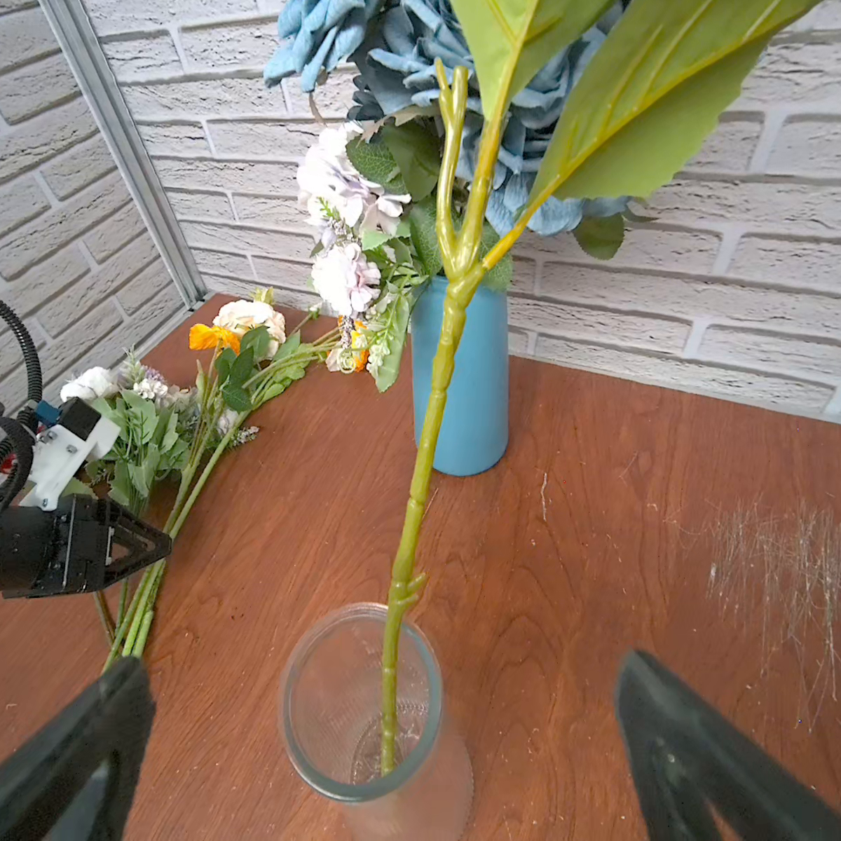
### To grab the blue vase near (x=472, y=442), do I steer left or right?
Right.

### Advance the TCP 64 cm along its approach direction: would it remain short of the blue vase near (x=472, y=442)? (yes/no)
No.

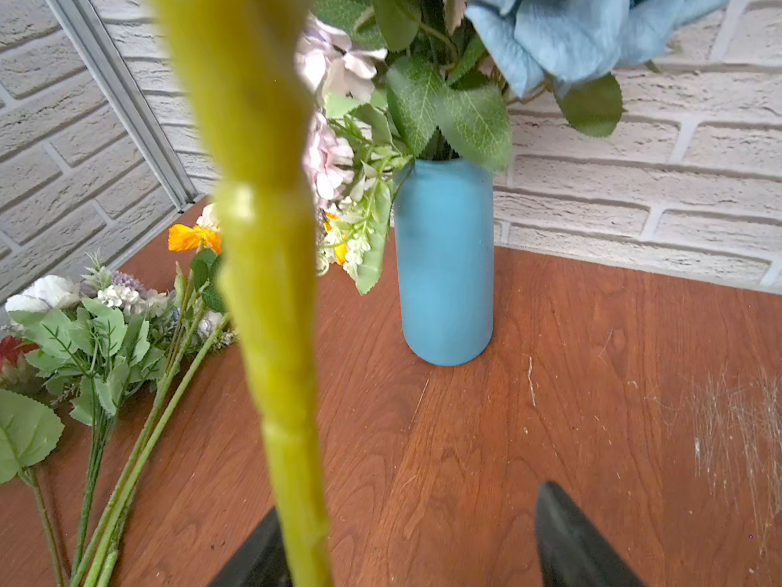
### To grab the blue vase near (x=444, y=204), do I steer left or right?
Right.

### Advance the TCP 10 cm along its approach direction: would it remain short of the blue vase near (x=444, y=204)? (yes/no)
Yes.

